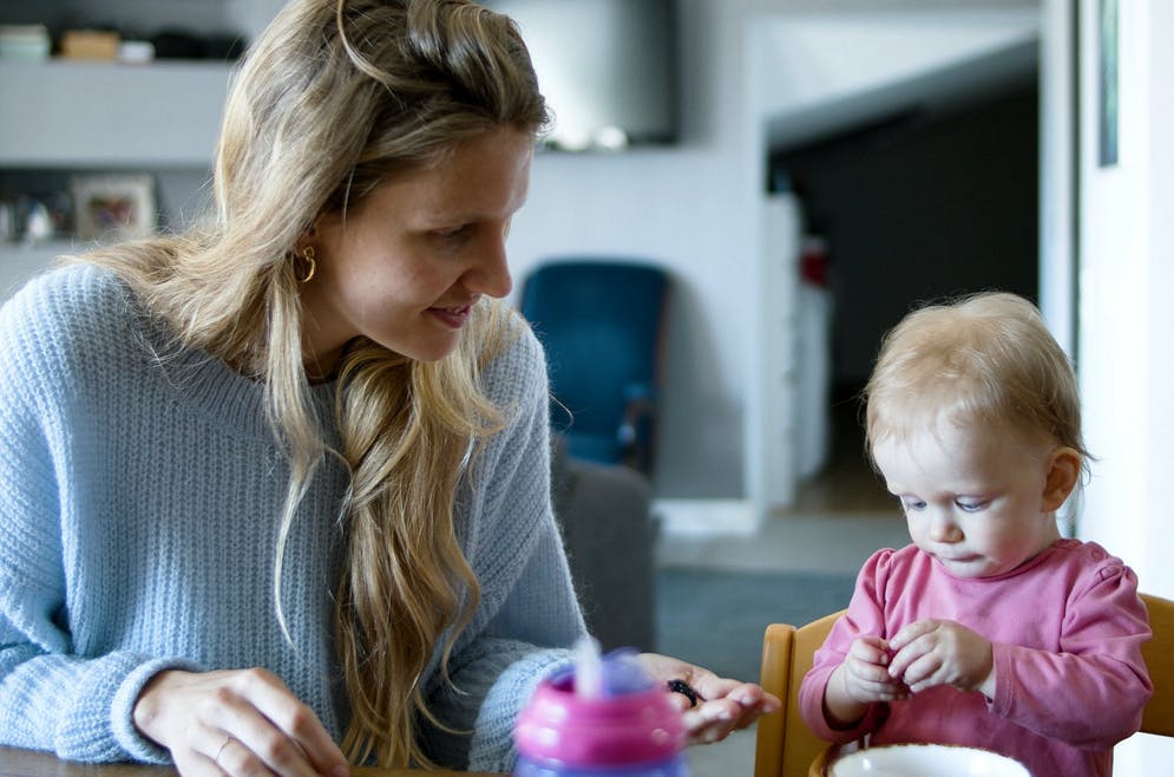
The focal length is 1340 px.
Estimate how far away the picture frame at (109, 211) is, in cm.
534.0
